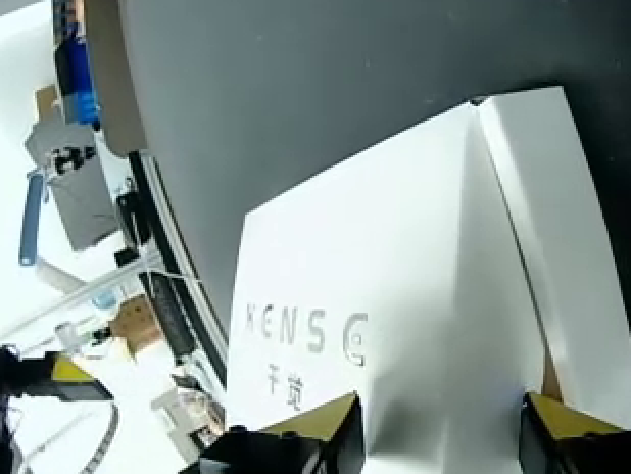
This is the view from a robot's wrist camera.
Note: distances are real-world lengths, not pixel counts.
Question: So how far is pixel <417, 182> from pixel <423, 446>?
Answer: Just about 0.071 meters.

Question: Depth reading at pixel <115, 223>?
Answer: Somewhere near 2.747 meters.

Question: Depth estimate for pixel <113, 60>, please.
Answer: That's 1.643 meters.

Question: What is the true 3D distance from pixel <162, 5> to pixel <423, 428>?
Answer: They're about 0.529 meters apart.

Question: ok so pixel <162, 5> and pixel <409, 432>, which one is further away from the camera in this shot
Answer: Pixel <162, 5>, I'd say.

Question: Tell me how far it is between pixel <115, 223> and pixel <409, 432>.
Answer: Best guess: 3.006 meters.

